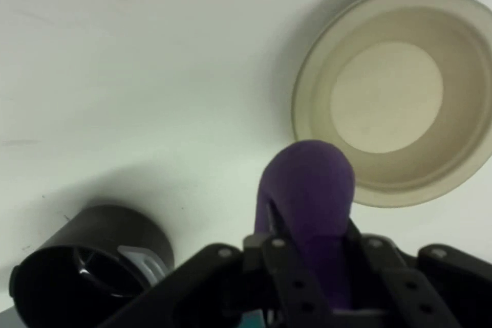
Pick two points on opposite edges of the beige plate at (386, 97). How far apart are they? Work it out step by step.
Actual size ≈ 15.5 cm
Edge pixels: (338, 16), (480, 166)
Size in pixels = √((480 − 338)² + (166 − 16)²) = 207 px
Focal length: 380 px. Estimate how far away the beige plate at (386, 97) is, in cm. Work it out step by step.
Distance = focal length × actual size ÷ size in pixels = 380 × 15.5 ÷ 207 = 28.5 cm
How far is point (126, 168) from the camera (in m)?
0.337
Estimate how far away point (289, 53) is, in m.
0.295
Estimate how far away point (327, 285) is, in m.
0.133
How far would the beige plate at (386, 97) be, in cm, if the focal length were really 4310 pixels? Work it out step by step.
Distance = focal length × actual size ÷ size in pixels = 4310 × 15.5 ÷ 207 = 322.7 cm
